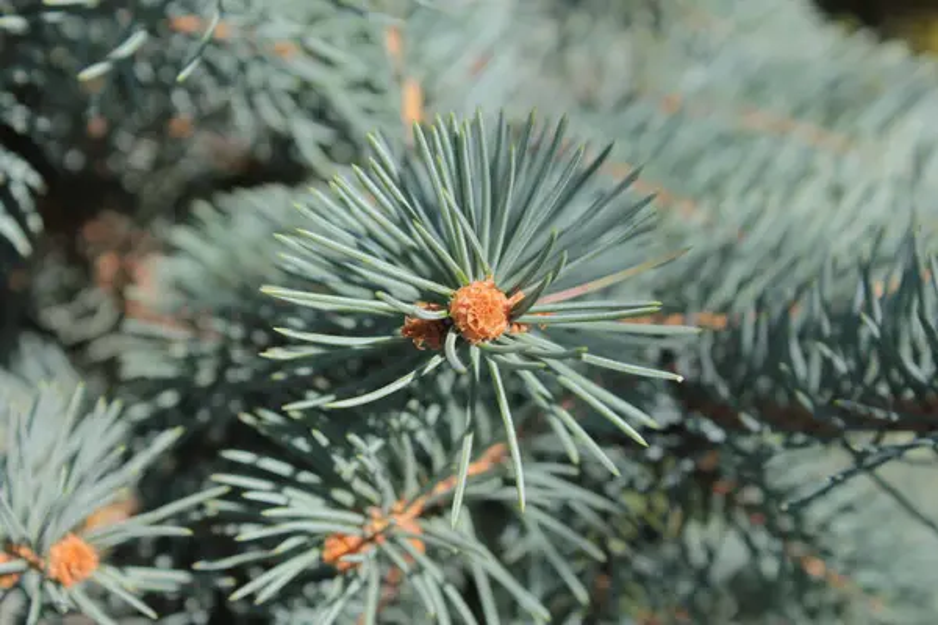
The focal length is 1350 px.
- need width of the spruce sprig @ (472, 272)
Report lengths in inches. Roughly is fine.
- 2 inches
